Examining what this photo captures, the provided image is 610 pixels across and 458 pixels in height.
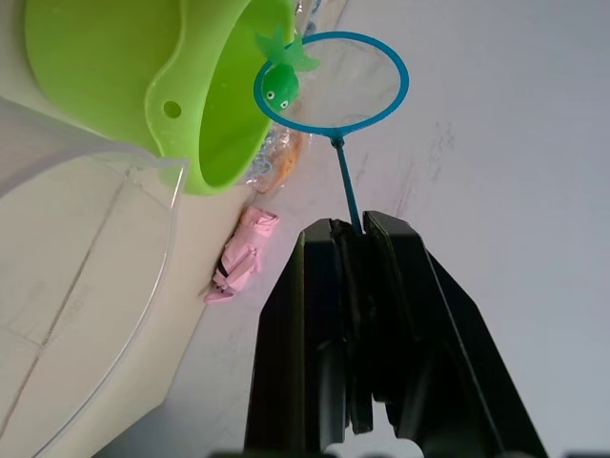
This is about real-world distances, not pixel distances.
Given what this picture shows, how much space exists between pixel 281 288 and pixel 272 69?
6.20 inches

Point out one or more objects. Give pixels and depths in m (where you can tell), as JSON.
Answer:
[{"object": "green fish", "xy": [278, 85], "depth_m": 0.192}, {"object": "net", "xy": [333, 80]}]

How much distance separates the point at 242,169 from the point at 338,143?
0.08m

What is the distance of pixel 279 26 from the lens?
0.718 ft

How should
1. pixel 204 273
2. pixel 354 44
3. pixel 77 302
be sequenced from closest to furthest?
pixel 354 44 → pixel 77 302 → pixel 204 273

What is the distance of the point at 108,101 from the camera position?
168 mm

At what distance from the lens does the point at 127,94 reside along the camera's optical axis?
0.16m

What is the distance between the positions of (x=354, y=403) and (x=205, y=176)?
171mm

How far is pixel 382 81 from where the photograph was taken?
0.19 m

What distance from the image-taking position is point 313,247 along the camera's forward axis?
72 mm

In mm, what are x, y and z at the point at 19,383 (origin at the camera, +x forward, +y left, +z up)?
(272, 211, -116)

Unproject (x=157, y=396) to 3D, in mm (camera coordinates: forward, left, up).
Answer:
(640, 256, -294)

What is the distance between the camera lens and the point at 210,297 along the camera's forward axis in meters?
0.64

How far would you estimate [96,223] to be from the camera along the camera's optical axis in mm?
280

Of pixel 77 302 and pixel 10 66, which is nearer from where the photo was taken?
pixel 10 66

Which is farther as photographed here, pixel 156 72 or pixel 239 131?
pixel 239 131

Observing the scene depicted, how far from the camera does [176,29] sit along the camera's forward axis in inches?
5.80

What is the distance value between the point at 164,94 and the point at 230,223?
47.1cm
